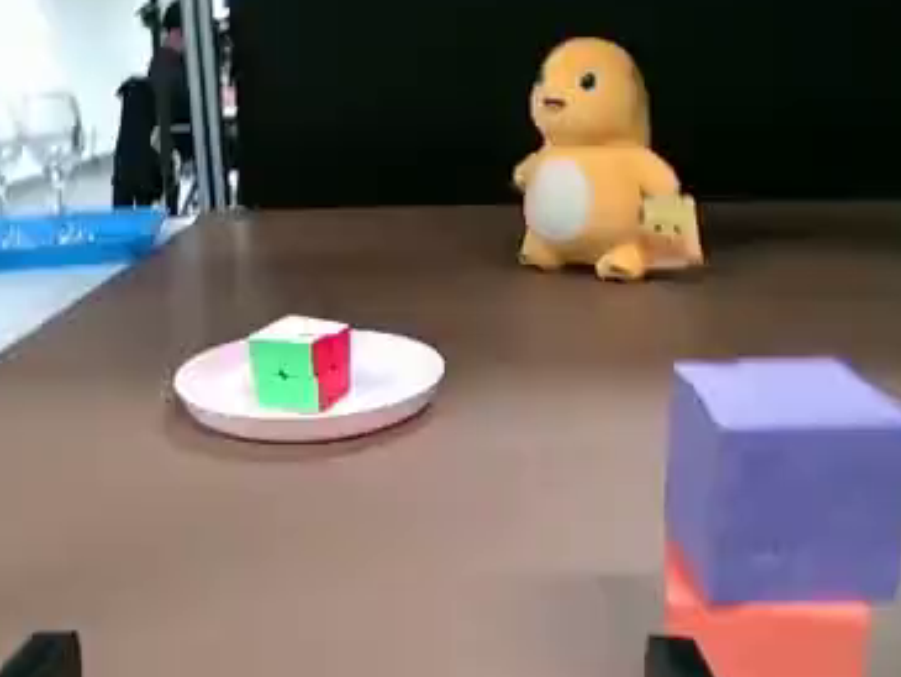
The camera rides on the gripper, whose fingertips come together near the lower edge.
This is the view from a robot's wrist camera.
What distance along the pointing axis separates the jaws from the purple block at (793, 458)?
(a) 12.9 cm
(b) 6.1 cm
(a)
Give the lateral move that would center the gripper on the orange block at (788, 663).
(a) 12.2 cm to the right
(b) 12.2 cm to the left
(a)
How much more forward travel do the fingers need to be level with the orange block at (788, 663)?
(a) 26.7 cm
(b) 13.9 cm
(b)
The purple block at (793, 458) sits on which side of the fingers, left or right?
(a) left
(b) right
(b)
